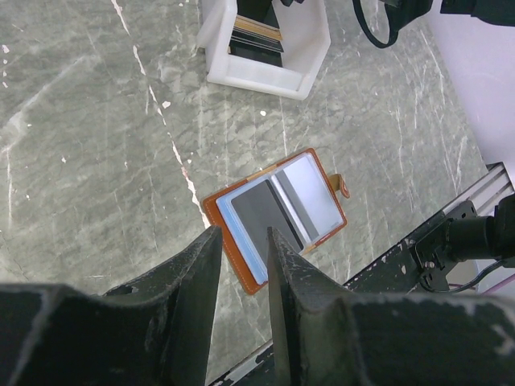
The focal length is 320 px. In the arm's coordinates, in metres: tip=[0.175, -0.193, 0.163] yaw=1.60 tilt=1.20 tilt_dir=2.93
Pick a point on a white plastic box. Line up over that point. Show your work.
White plastic box: at (302, 22)
Going straight down, the gripper lands at: (168, 254)
Gap right in the picture: about 0.115 m
Gap up in the picture: about 0.259 m
Picture right, in the arm's axes = (cos(yaw), sin(yaw)) = (cos(1.60), sin(1.60)) = (-0.029, 1.000)
Picture up, in the arm's axes = (-sin(yaw), cos(yaw)) = (-1.000, -0.029)
Move = gap right * picture right + gap up * picture up = 0.115 * (-0.029, 1.000) + 0.259 * (-1.000, -0.029) = (-0.262, 0.107) m
Target = tip + move = (0.175, -0.193) + (-0.262, 0.107) = (-0.087, -0.086) m
Length of the move = sqrt((-0.262)^2 + 0.107^2) = 0.283 m
Lined up before the move (within 0.02 m)? 0.283 >= 0.02, so no
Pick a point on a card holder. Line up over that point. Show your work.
Card holder: at (335, 184)
Going straight down, the gripper lands at: (168, 254)
Gap right in the picture: about 0.196 m
Gap up in the picture: about 0.092 m
Picture right, in the arm's axes = (cos(yaw), sin(yaw)) = (cos(1.60), sin(1.60)) = (-0.029, 1.000)
Picture up, in the arm's axes = (-sin(yaw), cos(yaw)) = (-1.000, -0.029)
Move = gap right * picture right + gap up * picture up = 0.196 * (-0.029, 1.000) + 0.092 * (-1.000, -0.029) = (-0.098, 0.193) m
Target = tip + move = (0.175, -0.193) + (-0.098, 0.193) = (0.077, 0.000) m
Length of the move = sqrt((-0.098)^2 + 0.193^2) = 0.216 m
Lined up before the move (within 0.02 m)? 0.216 >= 0.02, so no
